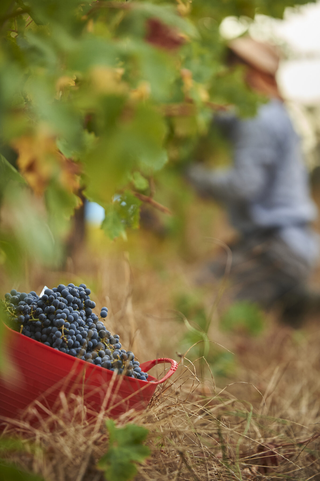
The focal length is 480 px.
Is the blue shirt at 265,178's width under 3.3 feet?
Yes.

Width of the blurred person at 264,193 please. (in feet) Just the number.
1.6

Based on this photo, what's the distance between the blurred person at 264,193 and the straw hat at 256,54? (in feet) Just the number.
2.1

